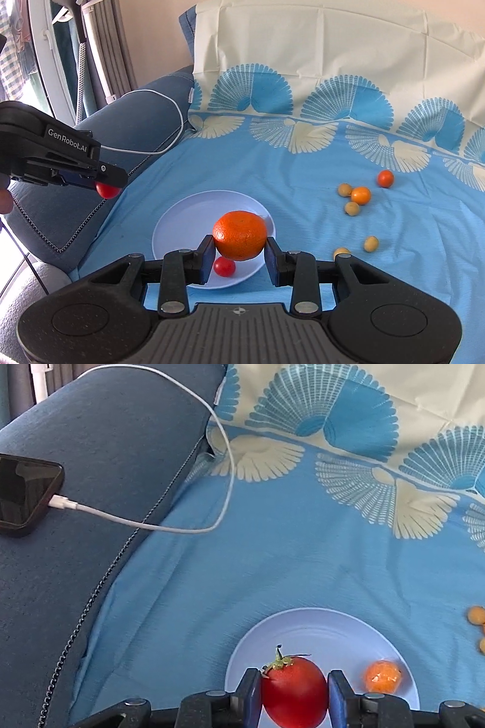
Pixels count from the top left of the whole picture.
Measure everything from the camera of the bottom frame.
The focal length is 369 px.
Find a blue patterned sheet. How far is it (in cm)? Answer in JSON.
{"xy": [307, 556], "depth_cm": 45.8}
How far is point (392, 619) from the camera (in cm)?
43.2
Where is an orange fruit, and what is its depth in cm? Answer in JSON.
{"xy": [384, 677], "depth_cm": 34.6}
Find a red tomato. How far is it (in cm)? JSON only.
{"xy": [294, 694], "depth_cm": 13.4}
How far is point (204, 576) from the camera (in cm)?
40.6
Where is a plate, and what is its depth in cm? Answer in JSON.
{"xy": [307, 622], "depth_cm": 38.4}
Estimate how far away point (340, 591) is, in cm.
43.6
